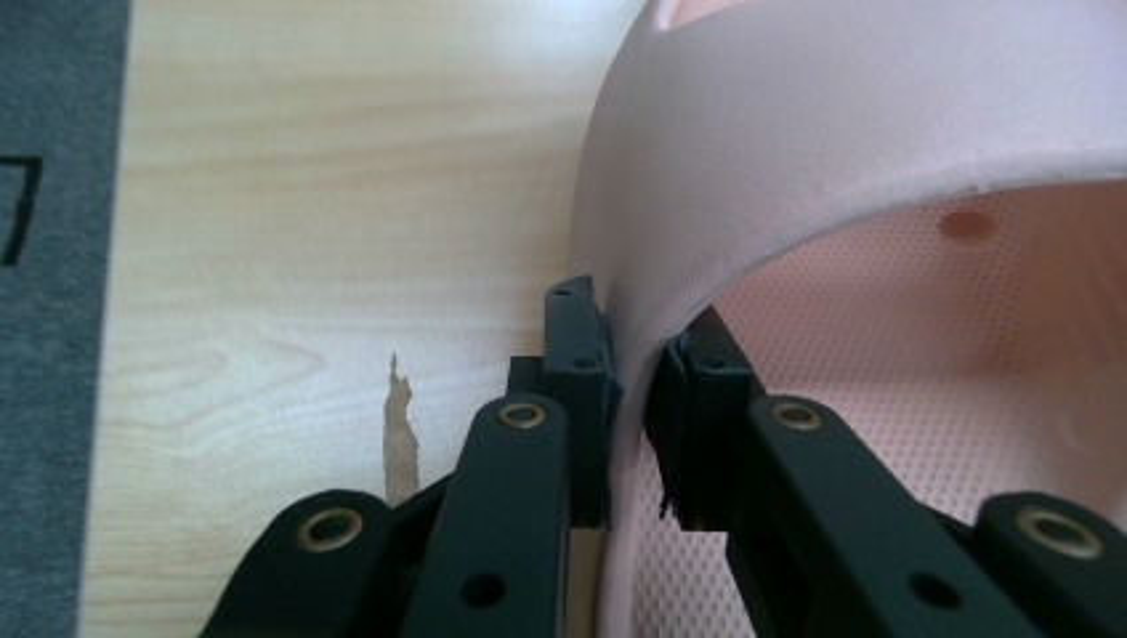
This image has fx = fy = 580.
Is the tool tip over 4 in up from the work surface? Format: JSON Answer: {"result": false}
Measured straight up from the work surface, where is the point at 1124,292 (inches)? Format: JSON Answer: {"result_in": 2.3}
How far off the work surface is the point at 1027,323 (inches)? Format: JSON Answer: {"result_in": 1.4}
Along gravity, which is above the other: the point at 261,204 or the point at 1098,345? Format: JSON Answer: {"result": "point at 1098,345"}
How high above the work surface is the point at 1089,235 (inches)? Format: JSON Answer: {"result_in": 2.3}
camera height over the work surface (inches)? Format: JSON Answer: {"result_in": 6.8}
